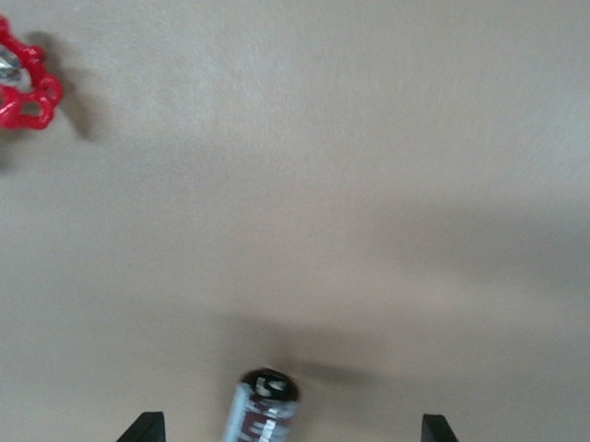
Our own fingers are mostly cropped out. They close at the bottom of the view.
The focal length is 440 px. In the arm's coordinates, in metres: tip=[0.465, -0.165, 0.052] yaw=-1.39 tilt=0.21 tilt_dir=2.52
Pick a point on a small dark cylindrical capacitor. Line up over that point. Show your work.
Small dark cylindrical capacitor: pixel (260, 426)
Going straight down, the gripper lands at: (317, 367)
Error right in the picture ≈ -0.022 m
Error up in the picture ≈ -0.017 m
Picture right, in the arm's axes = (cos(yaw), sin(yaw)) = (cos(-1.39), sin(-1.39)) = (0.180, -0.984)
Picture up, in the arm's axes = (-sin(yaw), cos(yaw)) = (0.984, 0.180)
Move = error right × picture right + error up × picture up = -0.022 × (0.180, -0.984) + (-0.017) × (0.984, 0.180) = (-0.021, 0.019) m
New position = tip + move = (0.465, -0.165) + (-0.021, 0.019) = (0.444, -0.146) m
Distance to move = √((-0.021)² + 0.019²) = 0.028 m
Lined up already (within 0.02 m)? 0.028 ≥ 0.02, so no
